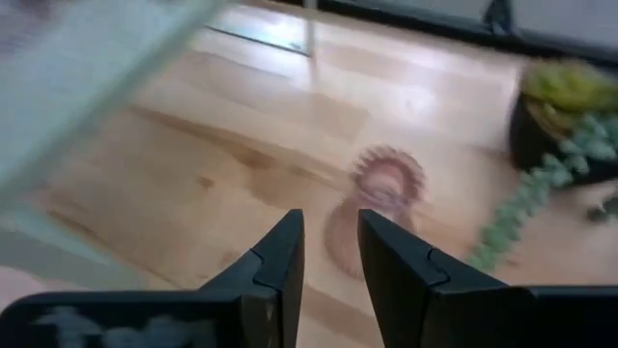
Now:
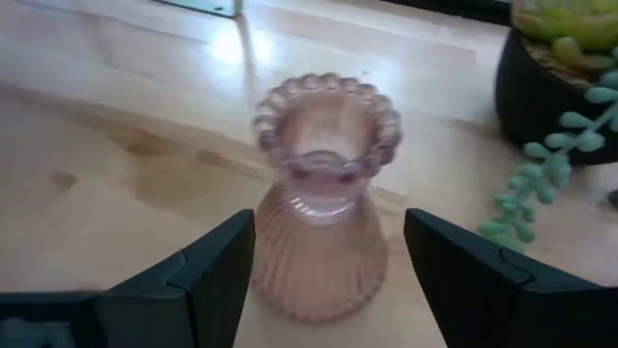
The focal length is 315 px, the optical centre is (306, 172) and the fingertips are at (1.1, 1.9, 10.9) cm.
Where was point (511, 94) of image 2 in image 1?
[515, 135]
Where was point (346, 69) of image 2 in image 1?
[392, 99]
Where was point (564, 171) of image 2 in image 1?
[543, 196]
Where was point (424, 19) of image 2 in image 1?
[464, 56]
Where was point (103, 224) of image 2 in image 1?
[235, 213]
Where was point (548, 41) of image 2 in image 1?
[542, 101]
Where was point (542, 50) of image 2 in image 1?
[537, 109]
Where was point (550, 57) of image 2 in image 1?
[541, 115]
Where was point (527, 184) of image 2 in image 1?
[519, 201]
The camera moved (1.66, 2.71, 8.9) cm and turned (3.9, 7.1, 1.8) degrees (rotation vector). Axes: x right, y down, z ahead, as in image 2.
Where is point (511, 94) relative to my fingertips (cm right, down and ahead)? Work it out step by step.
Same point in image 1: (515, 135)
Lens distortion: small
Corrected for the turn = (515, 135) rotated by (-3.9, -7.1, -1.8) degrees = (461, 153)
Shift in y = 153 - 94 = 59 px
Pixels from centre = 153 - 172 = -19 px
Depth = (focal length · move down - pixels from centre · move ahead) / shift = (315 · 2.71 - (-19) · 8.9) / 59 = (853.65 - (-169.1)) / 59 = 1022.75 / 59 = 17.3 cm
Right of the camera ≈ 11.4 cm
Down from the camera ≈ -4.4 cm
From the fingertips = (right, down, depth) - fingertips = (11.4, -4.4, 17.3) - (1.1, 1.9, 10.9) = (10.3, -6.3, 6.4) cm
Between the fingers? no
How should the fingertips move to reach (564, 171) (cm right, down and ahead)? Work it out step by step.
Same point in image 1: (543, 196)
Lens distortion: small
Corrected for the turn = (543, 196) rotated by (-3.9, -7.1, -1.8) degrees = (489, 209)
Shift in x = 489 - 564 = -75 px
Pixels from centre = 489 - 306 = 183 px
Depth = (focal length · move right - pixels from centre · move ahead) / shift = (315 · 1.66 - 183 · 8.9) / (-75) = (522.9 - 1628.7) / (-75) = -1105.8 / (-75) = 14.7 cm
Right of the camera ≈ 12.2 cm
Down from the camera ≈ -0.1 cm
From the fingertips = (right, down, depth) - fingertips = (12.2, -0.1, 14.7) - (1.1, 1.9, 10.9) = (11.1, -2.0, 3.8) cm
Between the fingers? no
